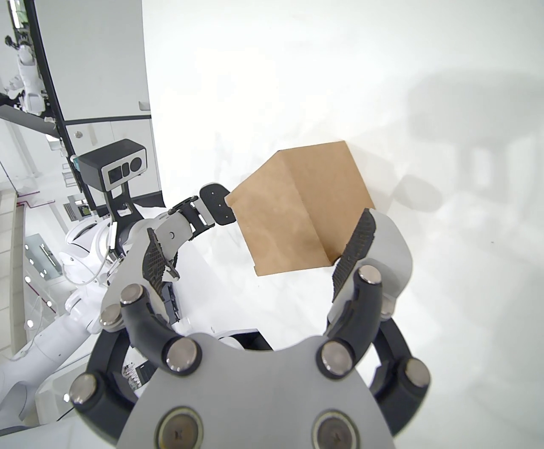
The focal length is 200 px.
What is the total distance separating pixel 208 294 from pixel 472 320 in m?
3.483

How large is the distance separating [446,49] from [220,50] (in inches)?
9.87

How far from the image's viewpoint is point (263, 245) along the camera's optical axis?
167 millimetres

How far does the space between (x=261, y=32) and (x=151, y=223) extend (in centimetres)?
24.7

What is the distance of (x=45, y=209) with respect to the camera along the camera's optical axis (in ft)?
15.647

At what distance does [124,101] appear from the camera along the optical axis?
671 mm

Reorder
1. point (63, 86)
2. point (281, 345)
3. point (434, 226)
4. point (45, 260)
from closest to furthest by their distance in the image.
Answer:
1. point (434, 226)
2. point (281, 345)
3. point (63, 86)
4. point (45, 260)

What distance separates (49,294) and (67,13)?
702.7 cm

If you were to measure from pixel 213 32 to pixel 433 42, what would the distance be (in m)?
0.259

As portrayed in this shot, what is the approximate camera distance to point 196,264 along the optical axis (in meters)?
3.217

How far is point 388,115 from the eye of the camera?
14.4 centimetres

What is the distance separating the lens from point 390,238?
0.271 feet

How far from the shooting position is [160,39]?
0.367 metres

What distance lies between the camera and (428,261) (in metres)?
0.153

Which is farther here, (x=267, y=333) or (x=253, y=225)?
(x=267, y=333)

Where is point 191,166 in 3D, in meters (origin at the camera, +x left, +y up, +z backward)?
(0.152, 0.104, -0.428)

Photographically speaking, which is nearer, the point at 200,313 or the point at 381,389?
the point at 381,389

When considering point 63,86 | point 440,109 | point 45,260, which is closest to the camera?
point 440,109

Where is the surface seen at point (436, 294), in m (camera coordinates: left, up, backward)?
(-0.141, -0.064, -0.154)

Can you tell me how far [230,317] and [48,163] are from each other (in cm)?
567.6

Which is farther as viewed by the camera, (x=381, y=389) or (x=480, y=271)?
(x=480, y=271)

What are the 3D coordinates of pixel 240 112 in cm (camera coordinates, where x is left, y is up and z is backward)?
(3.0, 13.7, -26.4)

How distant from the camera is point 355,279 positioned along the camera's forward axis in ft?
0.236
